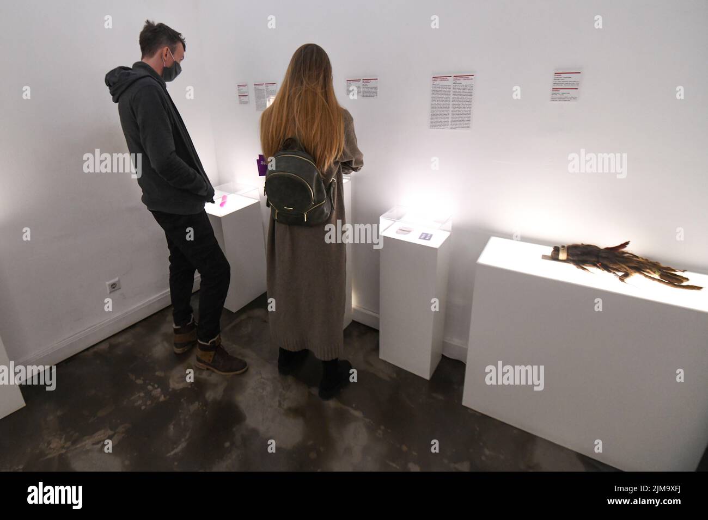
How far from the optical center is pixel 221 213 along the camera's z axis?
2699 millimetres

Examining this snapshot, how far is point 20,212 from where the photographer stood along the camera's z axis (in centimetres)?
212

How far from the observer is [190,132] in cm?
299

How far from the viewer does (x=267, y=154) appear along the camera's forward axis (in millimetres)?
1761

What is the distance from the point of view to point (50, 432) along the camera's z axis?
6.39 ft

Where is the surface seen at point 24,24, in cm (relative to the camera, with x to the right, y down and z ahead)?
(-175, -125, 198)

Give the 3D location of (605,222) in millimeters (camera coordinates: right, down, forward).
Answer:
(1215, -180, 1788)

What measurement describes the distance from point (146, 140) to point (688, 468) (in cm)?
281

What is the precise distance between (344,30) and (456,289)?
1691mm

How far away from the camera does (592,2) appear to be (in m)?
1.54

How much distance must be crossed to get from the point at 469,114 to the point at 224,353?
2027 millimetres

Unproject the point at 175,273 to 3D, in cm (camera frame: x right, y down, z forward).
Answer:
(-116, 9, 241)

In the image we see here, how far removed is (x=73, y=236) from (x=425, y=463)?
2491mm

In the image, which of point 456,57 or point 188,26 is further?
point 188,26

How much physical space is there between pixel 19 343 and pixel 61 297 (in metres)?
0.33

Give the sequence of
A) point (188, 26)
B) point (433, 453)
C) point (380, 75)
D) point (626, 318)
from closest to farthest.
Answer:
point (626, 318)
point (433, 453)
point (380, 75)
point (188, 26)

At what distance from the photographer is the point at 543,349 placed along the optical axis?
69.2 inches

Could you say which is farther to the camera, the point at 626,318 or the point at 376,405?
the point at 376,405

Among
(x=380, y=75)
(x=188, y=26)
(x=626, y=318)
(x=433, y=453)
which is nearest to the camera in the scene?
(x=626, y=318)

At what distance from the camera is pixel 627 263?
1.69 meters

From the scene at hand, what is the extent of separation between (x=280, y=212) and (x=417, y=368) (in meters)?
1.28

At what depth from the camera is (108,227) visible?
2.56 meters
